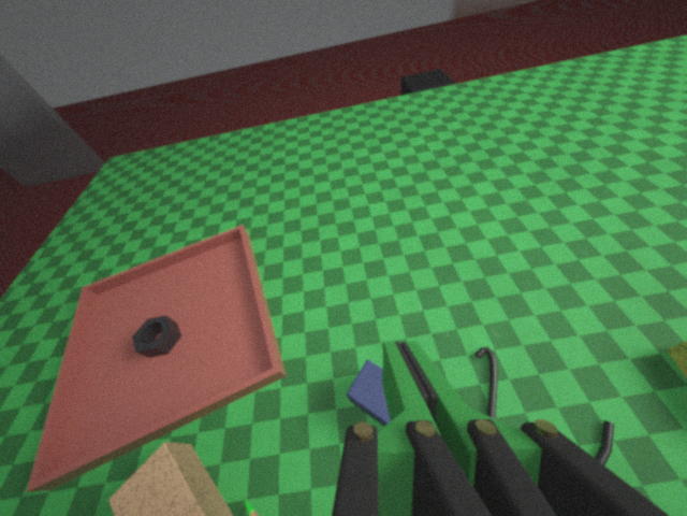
d(the spot at (492, 314), the nut at (151, 332)) (centimetres): 37.7
the block at (369, 392) z distance from camera (centimetres): 21.1
the tray at (164, 385) observed depth (centimetres): 27.5
